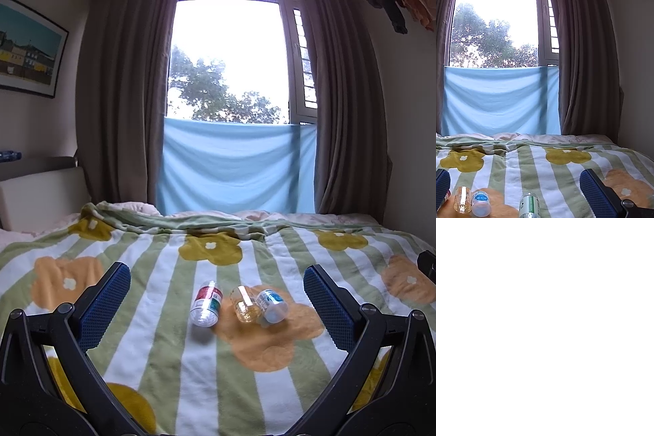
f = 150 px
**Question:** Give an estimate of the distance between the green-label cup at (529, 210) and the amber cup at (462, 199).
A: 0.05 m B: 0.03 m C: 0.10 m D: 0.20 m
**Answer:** D: 0.20 m

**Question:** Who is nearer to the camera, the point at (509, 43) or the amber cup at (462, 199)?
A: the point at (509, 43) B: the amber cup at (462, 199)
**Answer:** B: the amber cup at (462, 199)

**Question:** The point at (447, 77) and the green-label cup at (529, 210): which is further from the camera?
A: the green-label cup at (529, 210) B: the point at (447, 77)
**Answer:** B: the point at (447, 77)

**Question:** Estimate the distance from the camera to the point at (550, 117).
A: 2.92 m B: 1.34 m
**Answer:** B: 1.34 m

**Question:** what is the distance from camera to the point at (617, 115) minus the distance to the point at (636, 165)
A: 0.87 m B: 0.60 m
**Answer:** B: 0.60 m

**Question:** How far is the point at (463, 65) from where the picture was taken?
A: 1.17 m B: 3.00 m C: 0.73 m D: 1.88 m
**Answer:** A: 1.17 m

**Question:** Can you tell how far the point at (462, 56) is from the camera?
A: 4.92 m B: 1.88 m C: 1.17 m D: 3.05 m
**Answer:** C: 1.17 m

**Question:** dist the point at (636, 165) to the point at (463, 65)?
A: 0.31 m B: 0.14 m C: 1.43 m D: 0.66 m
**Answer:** C: 1.43 m

